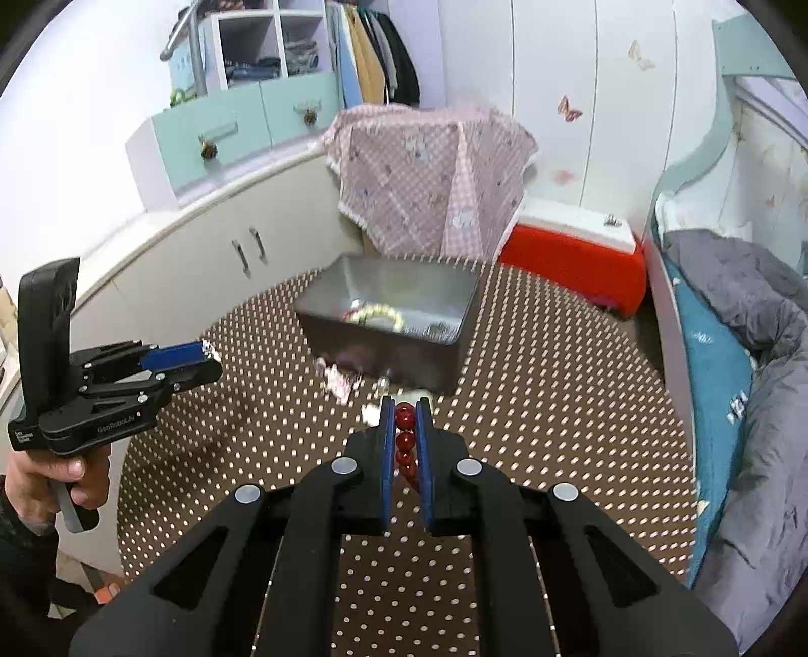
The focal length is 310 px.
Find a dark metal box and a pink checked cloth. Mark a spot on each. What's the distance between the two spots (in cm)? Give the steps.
Dark metal box: pixel (436, 297), depth: about 30.9 cm
Pink checked cloth: pixel (430, 183), depth: about 89.0 cm
Gap in the image plane: about 42.3 cm
Depth gap = 89.0 - 30.9 = 58.1 cm
Total distance = sqrt(gap in the image plane^2 + depth gap^2) = sqrt(42.3^2 + 58.1^2) = 71.9 cm
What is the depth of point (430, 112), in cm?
100.2
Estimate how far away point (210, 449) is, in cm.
22.8
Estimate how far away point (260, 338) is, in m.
0.331
